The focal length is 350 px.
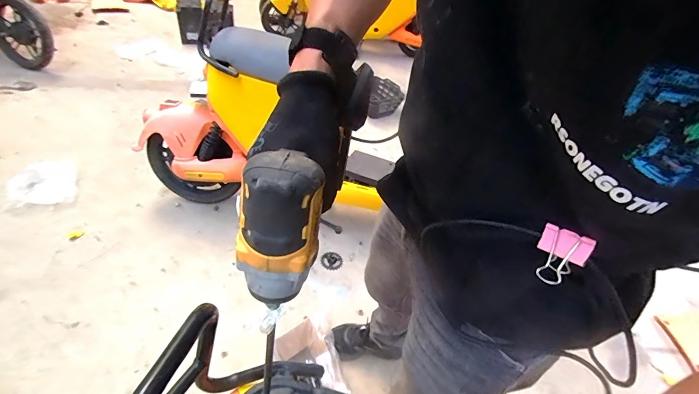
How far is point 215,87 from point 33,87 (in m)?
1.787

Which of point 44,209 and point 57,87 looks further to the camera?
point 57,87

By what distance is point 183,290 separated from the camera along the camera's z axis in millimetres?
1179

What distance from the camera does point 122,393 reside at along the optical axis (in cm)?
94.4

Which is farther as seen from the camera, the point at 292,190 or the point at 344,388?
the point at 344,388

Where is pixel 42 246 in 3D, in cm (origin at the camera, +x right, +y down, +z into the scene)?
(-107.8, 17.5, 124.0)

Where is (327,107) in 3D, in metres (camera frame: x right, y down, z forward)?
(-0.020, -0.079, 0.313)

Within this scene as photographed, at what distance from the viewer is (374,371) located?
1080 millimetres

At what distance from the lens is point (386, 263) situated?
646 millimetres

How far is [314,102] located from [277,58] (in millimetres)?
1057

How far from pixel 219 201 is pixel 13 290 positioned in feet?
2.238

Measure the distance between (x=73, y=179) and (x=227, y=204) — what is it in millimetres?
675

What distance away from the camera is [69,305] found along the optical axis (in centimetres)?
110.0

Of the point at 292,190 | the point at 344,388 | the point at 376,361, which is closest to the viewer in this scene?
the point at 292,190

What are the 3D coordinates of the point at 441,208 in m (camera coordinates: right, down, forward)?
(0.084, 0.010, 0.325)

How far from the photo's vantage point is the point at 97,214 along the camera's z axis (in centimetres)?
138.1

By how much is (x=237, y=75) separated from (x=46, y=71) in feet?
6.319

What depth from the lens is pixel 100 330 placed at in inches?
41.36

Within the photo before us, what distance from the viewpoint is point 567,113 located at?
0.246m

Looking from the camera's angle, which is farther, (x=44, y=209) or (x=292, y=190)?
(x=44, y=209)

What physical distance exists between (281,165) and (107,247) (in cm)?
134.9

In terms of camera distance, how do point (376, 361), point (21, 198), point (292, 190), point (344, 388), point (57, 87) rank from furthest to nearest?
1. point (57, 87)
2. point (21, 198)
3. point (376, 361)
4. point (344, 388)
5. point (292, 190)

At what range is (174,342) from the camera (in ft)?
1.052
